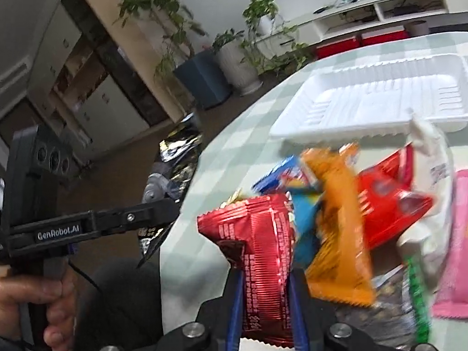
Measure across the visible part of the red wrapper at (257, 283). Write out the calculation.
True size ≈ 6.1 cm
Endpoints: (241, 201), (270, 343)
Size in the image = √((270 - 241)² + (343 - 201)²) = 145 px
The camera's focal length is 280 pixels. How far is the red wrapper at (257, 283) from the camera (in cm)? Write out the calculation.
Depth = focal length · true size / size in the image = 280 · 6.1 / 145 = 11.8 cm
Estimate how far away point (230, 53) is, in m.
2.07
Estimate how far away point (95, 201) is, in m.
2.65
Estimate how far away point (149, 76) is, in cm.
262.5
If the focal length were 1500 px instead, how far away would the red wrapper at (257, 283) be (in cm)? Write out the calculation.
Depth = focal length · true size / size in the image = 1500 · 6.1 / 145 = 63.1 cm
